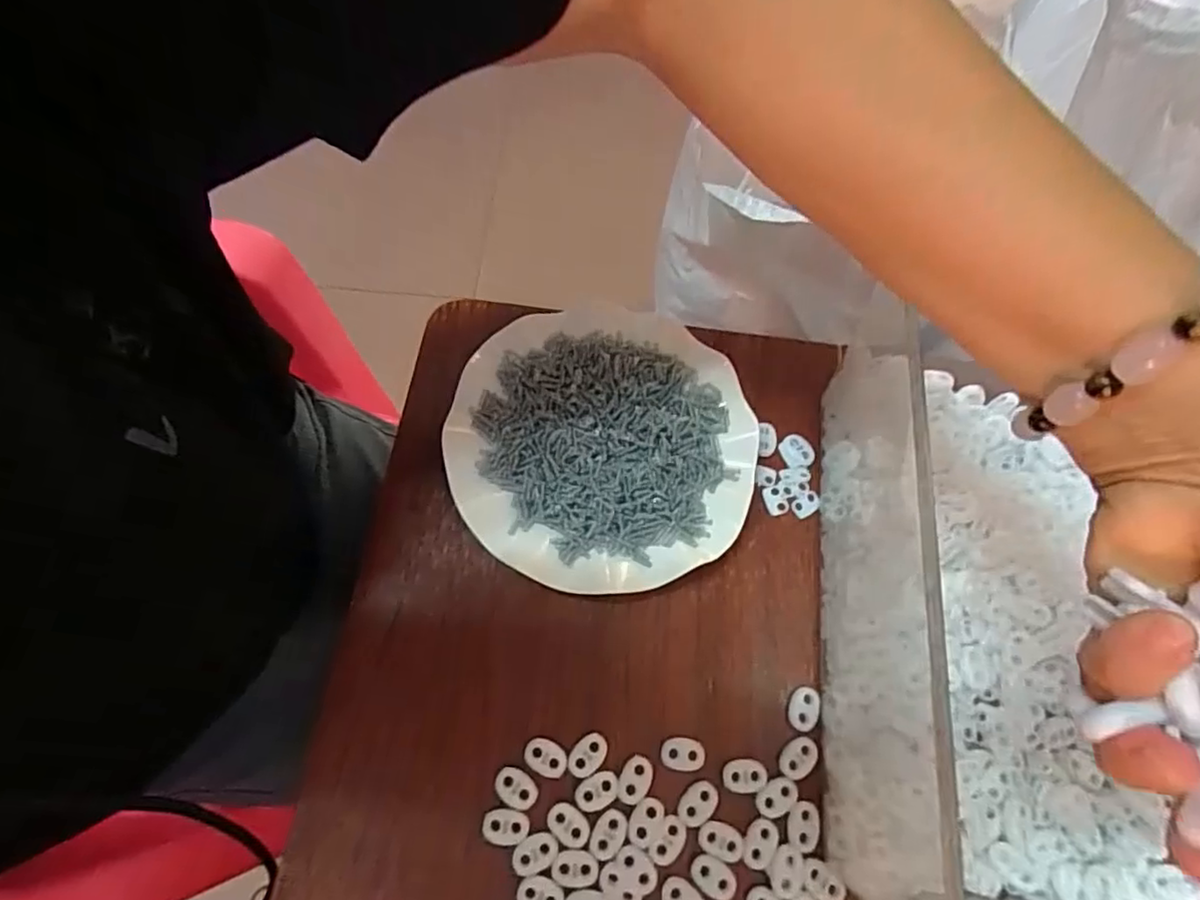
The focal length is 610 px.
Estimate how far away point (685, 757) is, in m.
0.319
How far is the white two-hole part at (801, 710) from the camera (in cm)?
33.2
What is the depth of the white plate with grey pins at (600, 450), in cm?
37.4
